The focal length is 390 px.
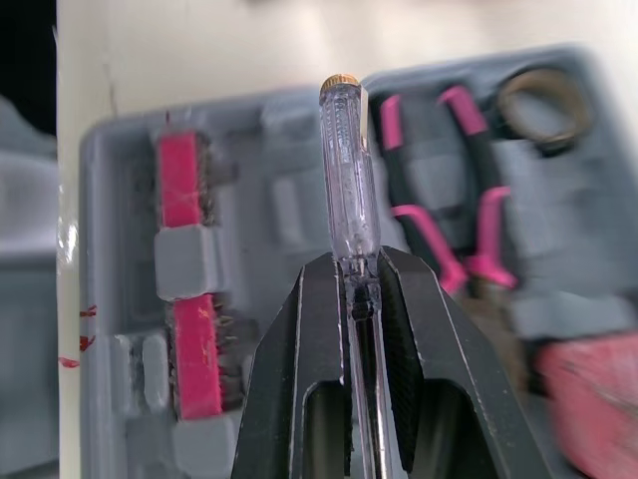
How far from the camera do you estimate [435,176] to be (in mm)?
173

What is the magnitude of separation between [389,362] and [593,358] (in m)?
0.122

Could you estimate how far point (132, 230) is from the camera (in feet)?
0.582

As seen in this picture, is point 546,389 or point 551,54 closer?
point 546,389

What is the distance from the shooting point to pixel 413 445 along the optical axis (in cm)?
6.3

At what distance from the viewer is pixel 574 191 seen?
170mm

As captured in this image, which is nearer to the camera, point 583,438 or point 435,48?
point 583,438

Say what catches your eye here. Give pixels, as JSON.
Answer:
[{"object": "clear-handled screwdriver", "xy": [349, 169]}]

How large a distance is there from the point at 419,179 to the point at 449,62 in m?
0.061

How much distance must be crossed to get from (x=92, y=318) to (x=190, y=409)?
55mm

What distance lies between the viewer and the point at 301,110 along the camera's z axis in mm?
178

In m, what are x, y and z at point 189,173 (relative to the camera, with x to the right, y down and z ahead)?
(-0.059, -0.030, 0.175)

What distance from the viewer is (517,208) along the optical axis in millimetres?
167

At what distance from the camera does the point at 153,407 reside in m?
0.158

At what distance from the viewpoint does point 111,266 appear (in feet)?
0.554

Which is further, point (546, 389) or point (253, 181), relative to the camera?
point (253, 181)

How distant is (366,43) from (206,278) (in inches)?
5.74

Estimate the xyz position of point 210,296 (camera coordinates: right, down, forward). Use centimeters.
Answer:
(-4.6, 2.4, 16.3)
